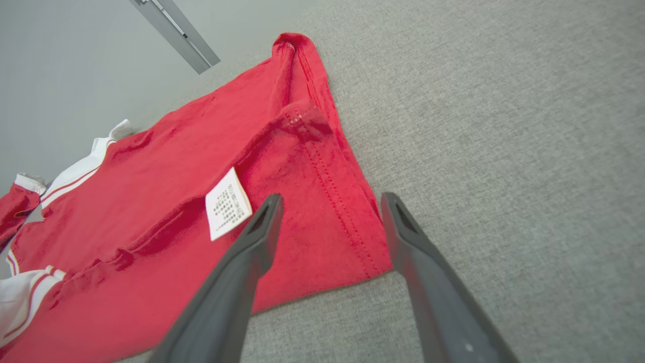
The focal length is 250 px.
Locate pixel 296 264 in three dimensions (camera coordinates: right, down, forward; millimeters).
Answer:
(-14, 45, 134)

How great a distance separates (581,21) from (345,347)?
22.6cm

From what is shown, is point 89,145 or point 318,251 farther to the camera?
point 89,145

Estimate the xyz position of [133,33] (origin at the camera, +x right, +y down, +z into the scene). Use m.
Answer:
(-0.466, -0.362, 0.595)

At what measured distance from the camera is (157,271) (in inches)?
6.42

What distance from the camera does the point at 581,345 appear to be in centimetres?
8.1

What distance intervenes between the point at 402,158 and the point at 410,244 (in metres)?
0.071

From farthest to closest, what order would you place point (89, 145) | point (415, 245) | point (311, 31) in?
point (89, 145), point (311, 31), point (415, 245)

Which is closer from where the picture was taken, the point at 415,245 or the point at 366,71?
the point at 415,245

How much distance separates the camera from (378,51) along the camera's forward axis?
0.200 m

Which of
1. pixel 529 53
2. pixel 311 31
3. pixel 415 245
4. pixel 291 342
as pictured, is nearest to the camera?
pixel 415 245

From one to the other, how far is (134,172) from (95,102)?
0.672 metres

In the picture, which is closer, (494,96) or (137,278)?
(494,96)

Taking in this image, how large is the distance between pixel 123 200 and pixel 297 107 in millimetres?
201

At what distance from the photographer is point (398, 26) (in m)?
0.208

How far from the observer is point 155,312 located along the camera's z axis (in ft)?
0.487

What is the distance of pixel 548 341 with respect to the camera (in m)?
0.086

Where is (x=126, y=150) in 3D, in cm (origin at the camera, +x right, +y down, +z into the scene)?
(-22.4, -3.4, 28.1)

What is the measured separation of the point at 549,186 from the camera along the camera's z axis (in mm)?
105

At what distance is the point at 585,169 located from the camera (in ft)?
0.334

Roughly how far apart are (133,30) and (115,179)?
54.6 cm

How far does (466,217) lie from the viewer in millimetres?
114

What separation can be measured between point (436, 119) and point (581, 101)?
6.6 cm
